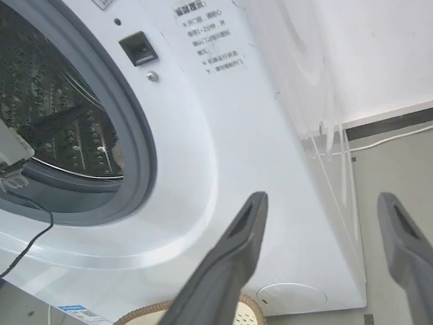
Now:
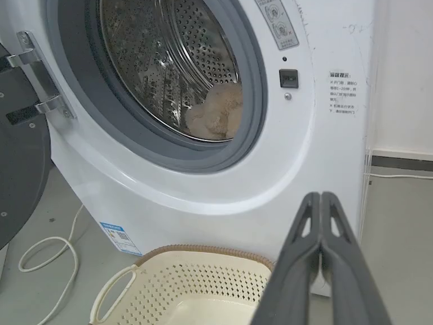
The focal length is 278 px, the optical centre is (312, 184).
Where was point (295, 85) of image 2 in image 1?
[152, 55]
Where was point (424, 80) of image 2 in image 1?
[372, 24]
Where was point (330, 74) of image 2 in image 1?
[175, 12]
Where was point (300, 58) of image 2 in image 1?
[135, 11]
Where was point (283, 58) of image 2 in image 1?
[116, 21]
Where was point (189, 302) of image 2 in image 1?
out of view
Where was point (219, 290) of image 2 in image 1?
out of view
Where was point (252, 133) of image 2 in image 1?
[142, 148]
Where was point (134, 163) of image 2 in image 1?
[48, 232]
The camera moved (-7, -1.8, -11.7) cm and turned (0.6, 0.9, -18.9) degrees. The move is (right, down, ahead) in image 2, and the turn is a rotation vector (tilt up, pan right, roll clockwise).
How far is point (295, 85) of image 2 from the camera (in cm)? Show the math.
Match in image 1: (152, 55)
Lens distortion: small
Corrected for the turn = (152, 55) rotated by (-0.6, -0.9, 18.9) degrees = (197, 12)
Shift in x = 197 - 295 = -98 px
Pixels from centre = 197 - 312 = -115 px
Depth = (focal length · move right - pixels from centre · move ahead) / shift = (278 · (-7) - (-115) · (-11.7)) / (-98) = (-1946 - 1345.5) / (-98) = -3291.5 / (-98) = 33.6 cm
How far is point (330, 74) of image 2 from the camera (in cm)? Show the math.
Match in image 1: (175, 12)
Lens distortion: small
Corrected for the turn = (175, 12) rotated by (-0.6, -0.9, 18.9) degrees = (233, -21)
Shift in x = 233 - 330 = -97 px
Pixels from centre = 233 - 312 = -79 px
Depth = (focal length · move right - pixels from centre · move ahead) / shift = (278 · (-7) - (-79) · (-11.7)) / (-97) = (-1946 - 924.3) / (-97) = -2870.3 / (-97) = 29.6 cm
